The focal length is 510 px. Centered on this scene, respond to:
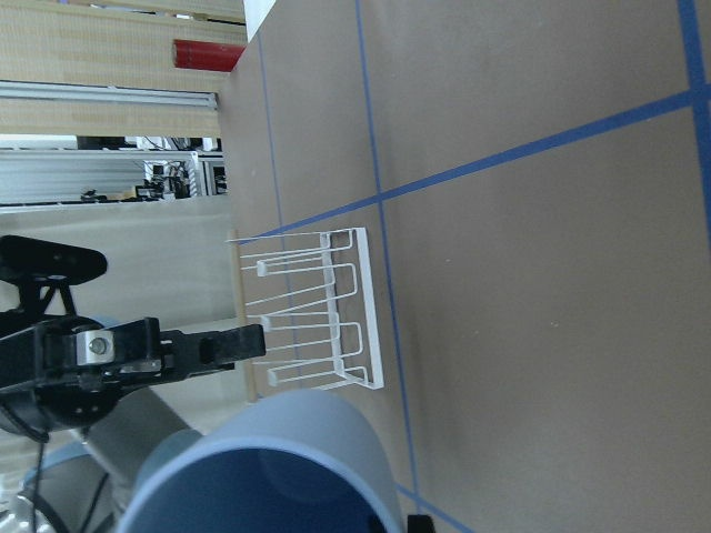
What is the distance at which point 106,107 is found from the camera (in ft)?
4.218

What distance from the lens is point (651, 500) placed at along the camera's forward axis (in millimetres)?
374

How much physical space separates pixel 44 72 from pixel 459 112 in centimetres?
120.1

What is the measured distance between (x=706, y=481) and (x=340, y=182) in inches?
22.02

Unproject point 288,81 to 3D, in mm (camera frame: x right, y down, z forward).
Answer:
(-115, -312, 871)

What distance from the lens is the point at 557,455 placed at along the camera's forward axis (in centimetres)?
45.3

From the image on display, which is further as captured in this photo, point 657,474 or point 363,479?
point 657,474

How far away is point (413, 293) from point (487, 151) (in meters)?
0.207

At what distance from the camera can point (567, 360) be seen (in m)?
0.431

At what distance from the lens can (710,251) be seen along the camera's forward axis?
0.318 m

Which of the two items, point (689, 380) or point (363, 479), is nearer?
point (363, 479)

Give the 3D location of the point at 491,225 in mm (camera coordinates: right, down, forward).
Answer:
(131, -37, 493)

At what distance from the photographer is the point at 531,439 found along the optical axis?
479mm

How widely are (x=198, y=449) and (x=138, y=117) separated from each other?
137.6 cm

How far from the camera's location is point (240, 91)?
3.618ft

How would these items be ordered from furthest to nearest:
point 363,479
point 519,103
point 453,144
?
point 453,144 > point 519,103 > point 363,479

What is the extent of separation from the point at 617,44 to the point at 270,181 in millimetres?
736

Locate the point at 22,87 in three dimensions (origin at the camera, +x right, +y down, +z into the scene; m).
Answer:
(-0.790, -0.422, 1.210)

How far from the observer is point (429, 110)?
0.557 metres

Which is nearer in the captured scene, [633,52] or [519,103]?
[633,52]

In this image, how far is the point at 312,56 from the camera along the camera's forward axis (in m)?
0.784

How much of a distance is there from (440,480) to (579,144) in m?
0.427

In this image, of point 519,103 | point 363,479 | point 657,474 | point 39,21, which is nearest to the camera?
point 363,479
